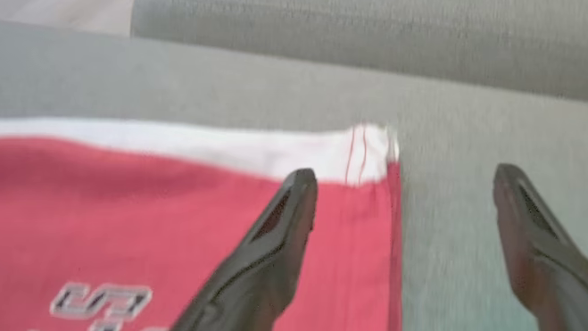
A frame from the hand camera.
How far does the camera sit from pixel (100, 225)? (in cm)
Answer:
About 17 cm.
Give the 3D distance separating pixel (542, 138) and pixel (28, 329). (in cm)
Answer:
They're about 20 cm apart.
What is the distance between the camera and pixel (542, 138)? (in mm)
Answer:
Around 190 mm.
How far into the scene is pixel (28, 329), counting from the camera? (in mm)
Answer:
Close to 145 mm.
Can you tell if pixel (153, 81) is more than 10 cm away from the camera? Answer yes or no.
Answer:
yes
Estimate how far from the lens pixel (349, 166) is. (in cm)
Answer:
Its depth is about 18 cm.
